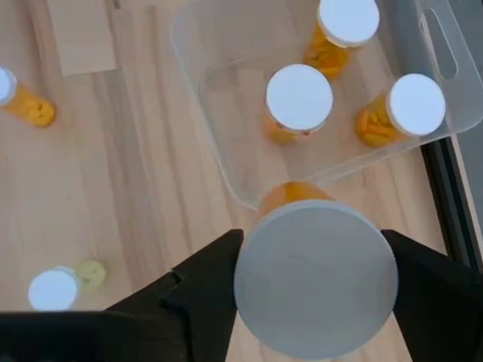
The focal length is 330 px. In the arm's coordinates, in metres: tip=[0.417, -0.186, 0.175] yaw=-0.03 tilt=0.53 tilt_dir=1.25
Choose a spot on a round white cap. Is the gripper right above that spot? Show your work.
Round white cap: pixel (317, 270)
Going straight down, the gripper lands at: (318, 241)
Gap right in the image: about -0.007 m
Gap up in the image: about -0.006 m
Image right, in the arm's axes = (cos(yaw), sin(yaw)) = (cos(-0.03), sin(-0.03)) = (1.000, -0.030)
Image up, in the arm's axes = (-sin(yaw), cos(yaw)) = (0.030, 1.000)
Move = gap right * image right + gap up * image up = -0.007 * (1.000, -0.030) + (-0.006) * (0.030, 1.000) = (-0.007, -0.006) m
Goal = tip + move = (0.417, -0.186) + (-0.007, -0.006) = (0.410, -0.192) m
Length of the move = sqrt((-0.007)^2 + (-0.006)^2) = 0.009 m
Lined up (within 0.02 m)? 0.009 < 0.02, so yes
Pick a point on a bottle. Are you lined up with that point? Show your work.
Bottle: pixel (403, 116)
Going straight down, the gripper lands at: (318, 241)
Gap right in the image: about 0.088 m
Gap up in the image: about 0.086 m
Image right, in the arm's axes = (cos(yaw), sin(yaw)) = (cos(-0.03), sin(-0.03)) = (1.000, -0.030)
Image up, in the arm's axes = (-sin(yaw), cos(yaw)) = (0.030, 1.000)
Move = gap right * image right + gap up * image up = 0.088 * (1.000, -0.030) + 0.086 * (0.030, 1.000) = (0.091, 0.083) m
Goal = tip + move = (0.417, -0.186) + (0.091, 0.083) = (0.508, -0.103) m
Length of the move = sqrt(0.091^2 + 0.083^2) = 0.123 m
Lined up (within 0.02 m)? 0.123 >= 0.02, so no
